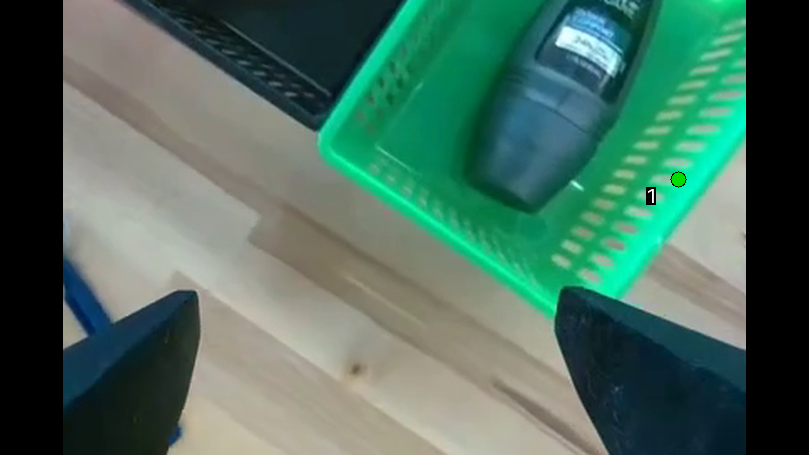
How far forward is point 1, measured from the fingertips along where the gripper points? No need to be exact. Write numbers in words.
Eight centimetres
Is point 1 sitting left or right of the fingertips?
Right
